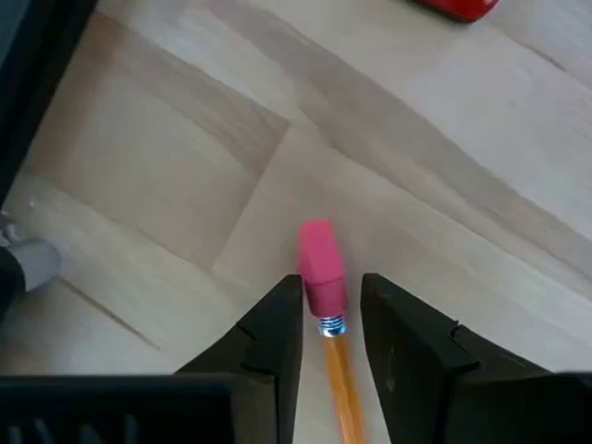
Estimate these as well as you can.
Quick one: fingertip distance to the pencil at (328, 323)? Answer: 8 millimeters
